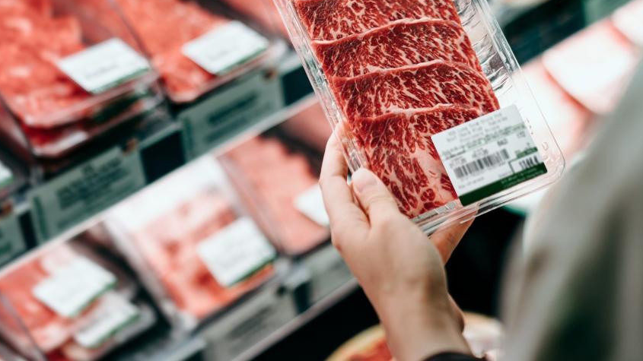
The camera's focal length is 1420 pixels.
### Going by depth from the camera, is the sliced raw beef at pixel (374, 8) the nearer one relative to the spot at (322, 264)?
Yes.

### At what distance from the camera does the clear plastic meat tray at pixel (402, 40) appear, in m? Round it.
Maybe 0.91m.

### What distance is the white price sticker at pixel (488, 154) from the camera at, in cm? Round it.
Maybe 86cm.

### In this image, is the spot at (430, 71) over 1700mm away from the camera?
No.

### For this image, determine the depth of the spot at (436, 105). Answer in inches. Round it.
I'd say 35in.

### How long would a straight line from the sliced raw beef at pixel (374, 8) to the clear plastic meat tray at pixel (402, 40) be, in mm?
28mm

